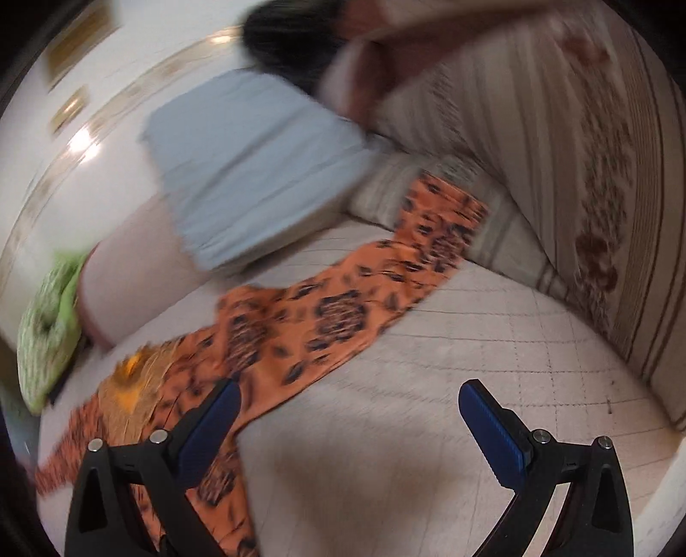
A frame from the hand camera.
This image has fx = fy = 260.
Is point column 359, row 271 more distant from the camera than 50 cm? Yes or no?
no
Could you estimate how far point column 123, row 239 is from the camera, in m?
0.429
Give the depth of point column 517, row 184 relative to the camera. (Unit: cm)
25.8
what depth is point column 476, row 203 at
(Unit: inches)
11.7
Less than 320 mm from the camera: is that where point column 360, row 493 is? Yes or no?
yes
